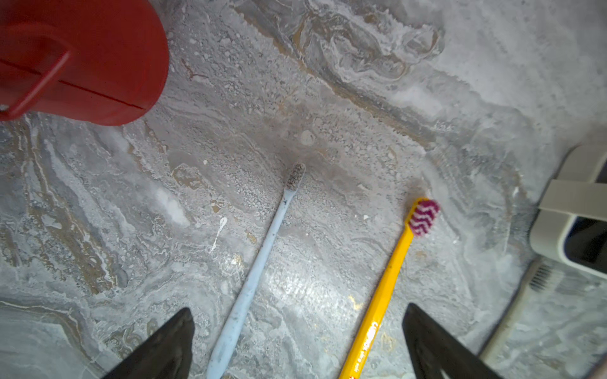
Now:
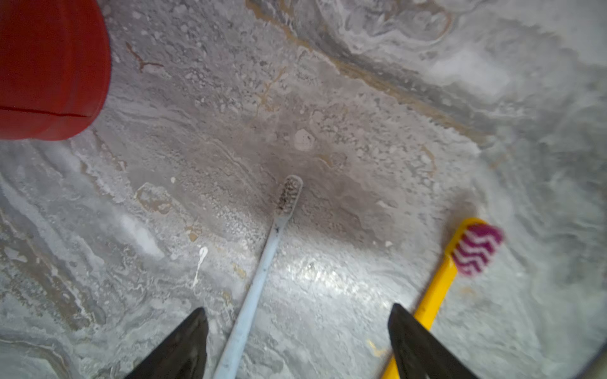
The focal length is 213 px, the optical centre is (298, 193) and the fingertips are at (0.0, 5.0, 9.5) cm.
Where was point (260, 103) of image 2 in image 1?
[278, 109]
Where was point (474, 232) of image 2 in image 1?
[421, 205]
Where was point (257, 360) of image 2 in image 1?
[259, 317]
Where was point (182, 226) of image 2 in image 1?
[208, 200]
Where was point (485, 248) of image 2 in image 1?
[428, 215]
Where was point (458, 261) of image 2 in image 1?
[412, 226]
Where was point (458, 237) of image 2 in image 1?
[413, 210]
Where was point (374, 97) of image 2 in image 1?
[357, 112]
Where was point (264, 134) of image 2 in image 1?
[279, 131]
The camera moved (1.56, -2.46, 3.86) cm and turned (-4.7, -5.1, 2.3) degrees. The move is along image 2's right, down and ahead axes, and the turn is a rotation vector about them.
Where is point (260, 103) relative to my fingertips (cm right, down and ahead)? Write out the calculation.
In image 1: (278, 109)
Lens distortion: small
Without the rotation = (278, 109) rotated by (4.7, 5.1, -2.3) degrees = (293, 89)
Shift in x = 293 - 260 = 33 px
Pixels from centre = 293 - 298 = -5 px
Depth = (focal length × move right - pixels from centre × move ahead) / shift = (213 × 1.56 - (-5) × 3.86) / 33 = (332.28 - (-19.3)) / 33 = 351.58 / 33 = 10.7 cm
Right of the camera ≈ -1.9 cm
Down from the camera ≈ -4.2 cm
From the fingertips = (right, down, depth) - fingertips = (-1.9, -4.2, 10.7) - (0.0, 5.0, 9.5) = (-1.9, -9.2, 1.2) cm
Between the fingers? no
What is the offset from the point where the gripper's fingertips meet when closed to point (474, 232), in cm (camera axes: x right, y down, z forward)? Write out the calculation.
In image 1: (421, 205)
Lens distortion: small
Without the rotation = (421, 205) rotated by (4.7, 5.1, -2.3) degrees = (448, 182)
Shift in y = 182 - 232 = -50 px
Pixels from centre = 182 - 193 = -11 px
Depth = (focal length × move down - pixels from centre × move ahead) / shift = (213 × (-2.46) - (-11) × 3.86) / (-50) = (-523.98 - (-42.46)) / (-50) = -481.52 / (-50) = 9.6 cm
Right of the camera ≈ 8.0 cm
Down from the camera ≈ 1.6 cm
From the fingertips = (right, down, depth) - fingertips = (8.0, 1.6, 9.6) - (0.0, 5.0, 9.5) = (8.0, -3.4, 0.1) cm
Between the fingers? no
